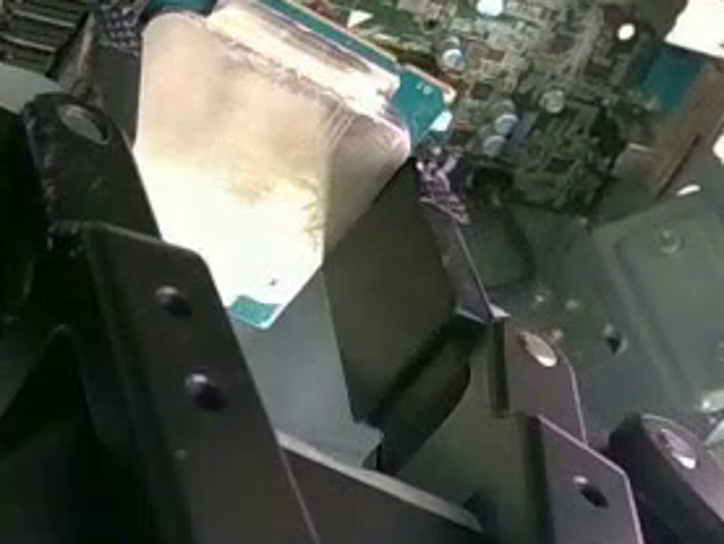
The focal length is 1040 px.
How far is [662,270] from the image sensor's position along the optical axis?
0.312m

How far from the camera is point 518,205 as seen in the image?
379mm

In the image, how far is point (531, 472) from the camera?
0.098m

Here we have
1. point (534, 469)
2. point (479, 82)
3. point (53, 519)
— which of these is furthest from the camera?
point (479, 82)

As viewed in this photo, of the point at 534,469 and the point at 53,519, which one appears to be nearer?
the point at 53,519

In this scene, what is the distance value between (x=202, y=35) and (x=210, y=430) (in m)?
0.074

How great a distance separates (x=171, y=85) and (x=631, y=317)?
0.202 metres

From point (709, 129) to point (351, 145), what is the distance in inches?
8.49

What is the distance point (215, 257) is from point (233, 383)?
0.078m

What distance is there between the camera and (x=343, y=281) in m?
0.154

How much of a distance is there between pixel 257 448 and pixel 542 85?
0.295 meters

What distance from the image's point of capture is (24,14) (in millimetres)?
309

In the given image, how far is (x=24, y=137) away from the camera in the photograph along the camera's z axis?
0.104 m

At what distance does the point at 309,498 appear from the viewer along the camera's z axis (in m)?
0.086

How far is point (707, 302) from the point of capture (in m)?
0.298

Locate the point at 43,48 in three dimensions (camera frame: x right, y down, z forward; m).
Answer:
(-0.102, -0.072, 0.320)

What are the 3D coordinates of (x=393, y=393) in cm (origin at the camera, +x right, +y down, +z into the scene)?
(0.3, 1.5, 13.4)

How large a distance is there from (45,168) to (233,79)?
4.6 cm

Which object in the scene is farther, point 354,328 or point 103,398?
point 354,328

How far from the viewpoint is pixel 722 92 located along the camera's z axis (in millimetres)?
332

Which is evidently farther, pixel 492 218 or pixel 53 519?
pixel 492 218

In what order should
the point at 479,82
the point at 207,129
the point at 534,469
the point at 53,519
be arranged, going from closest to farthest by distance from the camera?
1. the point at 53,519
2. the point at 534,469
3. the point at 207,129
4. the point at 479,82

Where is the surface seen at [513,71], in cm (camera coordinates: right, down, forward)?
(4.9, -6.6, 34.9)
